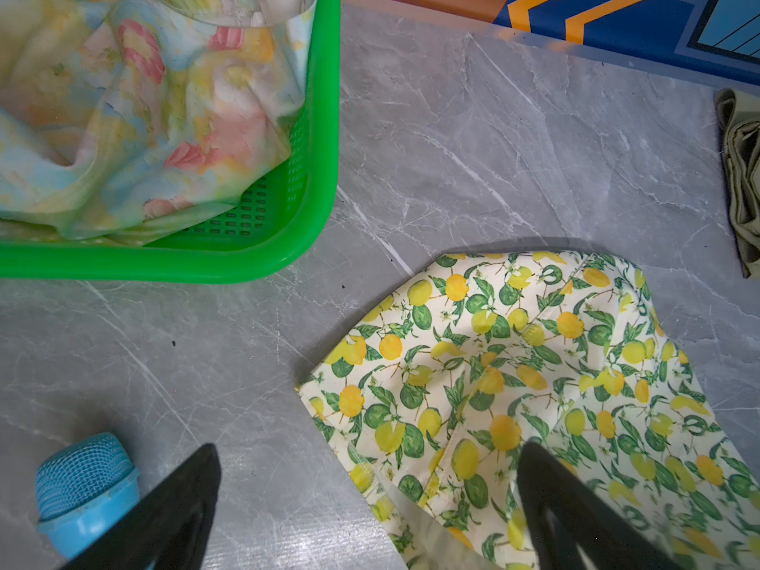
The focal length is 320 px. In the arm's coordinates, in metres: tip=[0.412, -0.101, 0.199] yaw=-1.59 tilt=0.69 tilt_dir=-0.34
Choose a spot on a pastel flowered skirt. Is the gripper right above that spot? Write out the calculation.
Pastel flowered skirt: at (99, 124)
Where the gripper would land: (318, 385)
Gap right in the picture ≈ -0.139 m
Gap up in the picture ≈ 0.151 m
Picture right, in the arm's axes = (cos(yaw), sin(yaw)) = (cos(-1.59), sin(-1.59)) = (-0.019, -1.000)
Picture up, in the arm's axes = (-sin(yaw), cos(yaw)) = (1.000, -0.019)
Move = gap right · picture right + gap up · picture up = -0.139 · (-0.019, -1.000) + 0.151 · (1.000, -0.019) = (0.154, 0.136) m
New position = tip + move = (0.412, -0.101) + (0.154, 0.136) = (0.566, 0.035) m
Length of the move = √(0.154² + 0.136²) = 0.205 m
Lined up (within 0.02 m)? 0.205 ≥ 0.02, so no
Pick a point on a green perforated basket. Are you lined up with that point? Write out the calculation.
Green perforated basket: at (321, 147)
Where the gripper would land: (318, 385)
Gap right in the picture ≈ -0.011 m
Gap up in the picture ≈ 0.143 m
Picture right, in the arm's axes = (cos(yaw), sin(yaw)) = (cos(-1.59), sin(-1.59)) = (-0.019, -1.000)
Picture up, in the arm's axes = (-sin(yaw), cos(yaw)) = (1.000, -0.019)
Move = gap right · picture right + gap up · picture up = -0.011 · (-0.019, -1.000) + 0.143 · (1.000, -0.019) = (0.143, 0.008) m
New position = tip + move = (0.412, -0.101) + (0.143, 0.008) = (0.555, -0.093) m
Length of the move = √(0.143² + 0.008²) = 0.143 m
Lined up (within 0.02 m)? 0.143 ≥ 0.02, so no
